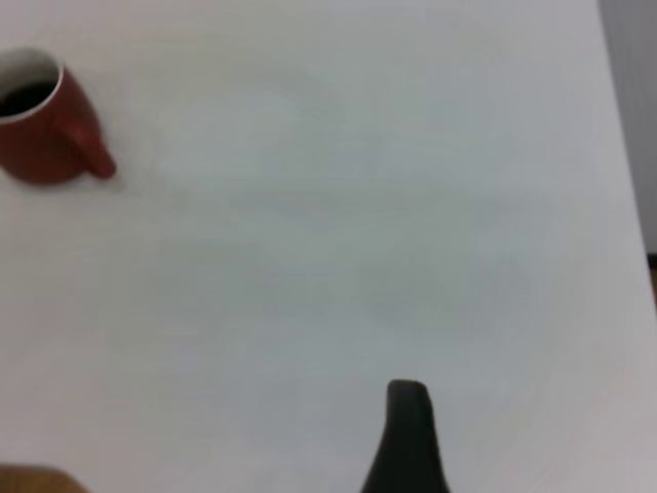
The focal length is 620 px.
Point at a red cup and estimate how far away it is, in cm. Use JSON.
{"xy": [51, 144], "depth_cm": 51.7}
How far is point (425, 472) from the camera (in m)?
0.09
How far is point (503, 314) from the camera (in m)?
0.51
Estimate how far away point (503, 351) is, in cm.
49.6
